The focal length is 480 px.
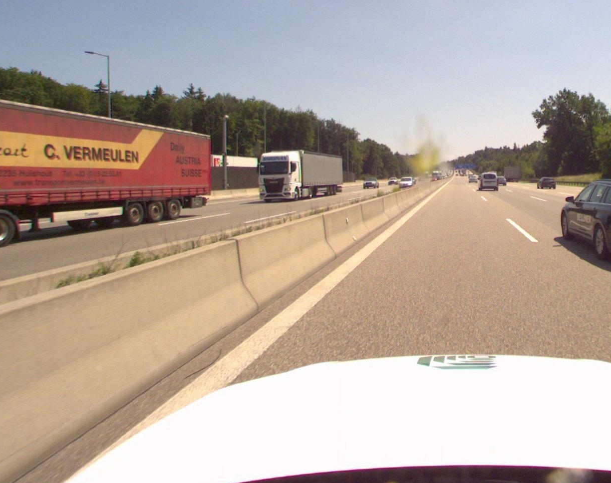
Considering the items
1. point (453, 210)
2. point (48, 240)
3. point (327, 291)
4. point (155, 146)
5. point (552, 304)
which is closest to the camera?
point (552, 304)

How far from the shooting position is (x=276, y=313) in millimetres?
5847

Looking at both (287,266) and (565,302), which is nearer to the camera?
(565,302)

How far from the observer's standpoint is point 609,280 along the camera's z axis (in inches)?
236

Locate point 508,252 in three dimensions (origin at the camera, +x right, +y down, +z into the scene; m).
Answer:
(3.85, 0.29, 8.74)

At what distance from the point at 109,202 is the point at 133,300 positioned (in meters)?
17.4

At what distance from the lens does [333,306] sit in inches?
235

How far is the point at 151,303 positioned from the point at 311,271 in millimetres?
3635

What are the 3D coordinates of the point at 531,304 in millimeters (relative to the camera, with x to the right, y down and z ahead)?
(2577, 767, 5245)

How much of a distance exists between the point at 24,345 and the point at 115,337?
704mm

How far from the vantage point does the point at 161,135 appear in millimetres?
22855

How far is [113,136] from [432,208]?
12.5 metres

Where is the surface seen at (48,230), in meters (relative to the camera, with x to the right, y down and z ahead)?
(-7.39, -0.52, 17.87)

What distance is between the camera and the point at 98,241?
53.7 feet

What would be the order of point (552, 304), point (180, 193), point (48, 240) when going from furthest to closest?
point (180, 193) → point (48, 240) → point (552, 304)

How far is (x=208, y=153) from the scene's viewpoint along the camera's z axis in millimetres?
26565

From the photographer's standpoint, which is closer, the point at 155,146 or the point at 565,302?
the point at 565,302

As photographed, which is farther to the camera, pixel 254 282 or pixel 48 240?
pixel 48 240

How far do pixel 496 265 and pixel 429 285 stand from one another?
1743 millimetres

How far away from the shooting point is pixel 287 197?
39.0 metres

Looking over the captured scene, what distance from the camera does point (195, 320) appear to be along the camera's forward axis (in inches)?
194

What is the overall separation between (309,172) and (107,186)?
23012 millimetres

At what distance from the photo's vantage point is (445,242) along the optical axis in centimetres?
1045
